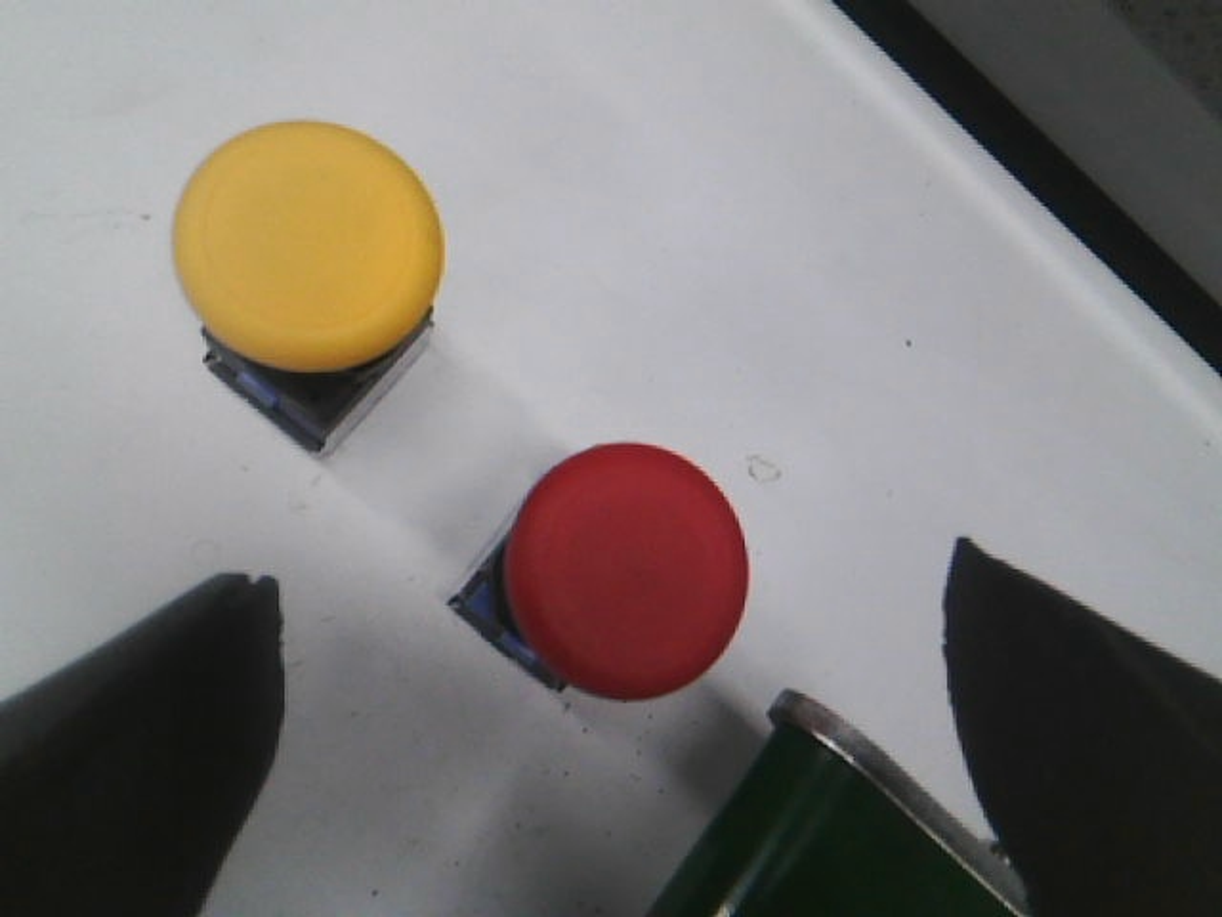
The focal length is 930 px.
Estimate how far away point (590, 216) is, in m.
0.232
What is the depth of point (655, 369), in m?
0.228
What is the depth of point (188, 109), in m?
0.211
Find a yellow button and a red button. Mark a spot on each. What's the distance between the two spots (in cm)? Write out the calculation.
Yellow button: at (308, 230), depth ≈ 13.9 cm
Red button: at (625, 553), depth ≈ 14.2 cm
Offset across the image ≈ 6.7 cm
Depth offset = 14.2 - 13.9 = 0.3 cm
Total distance = √(offset across the image² + depth offset²) = √(6.7² + 0.3²) = 6.7 cm
